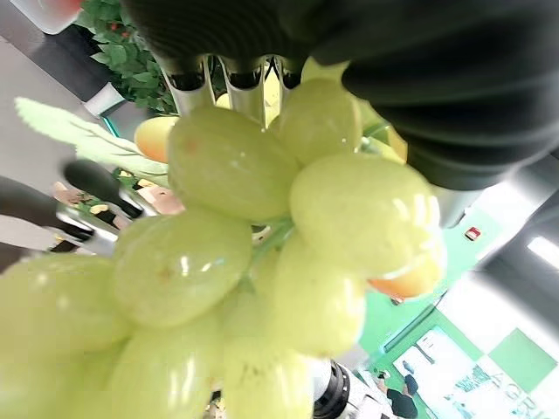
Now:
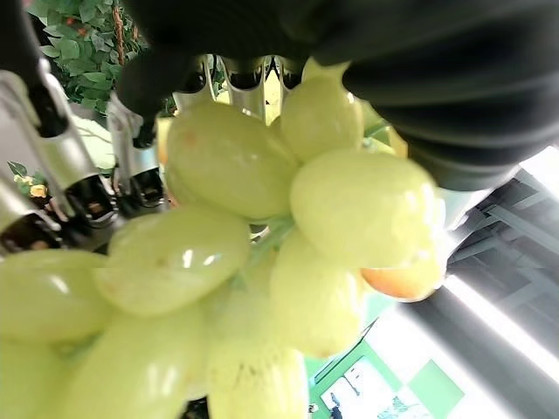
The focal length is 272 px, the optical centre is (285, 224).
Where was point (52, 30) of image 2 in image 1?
[101, 38]
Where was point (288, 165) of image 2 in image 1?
moved
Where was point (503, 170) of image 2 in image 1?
on the gripper
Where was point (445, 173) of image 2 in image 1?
on the gripper
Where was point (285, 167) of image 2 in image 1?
moved
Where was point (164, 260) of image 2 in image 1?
moved
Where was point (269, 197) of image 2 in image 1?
moved
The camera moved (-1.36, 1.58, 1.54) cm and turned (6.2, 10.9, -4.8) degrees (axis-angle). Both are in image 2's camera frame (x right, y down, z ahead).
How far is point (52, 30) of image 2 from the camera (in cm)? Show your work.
Match in image 1: (101, 38)
Lens distortion: small
With the camera's turn undone = (101, 38) rotated by (-6.2, -10.9, 4.8) degrees = (50, 37)
Shift in y = 37 − 30 = 7 px, too small to triangulate
Depth by eye ≈ 74.8 cm
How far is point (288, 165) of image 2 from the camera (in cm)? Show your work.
Match in image 1: it moved, so can't triangulate
Depth by eye ≈ 7.3 cm
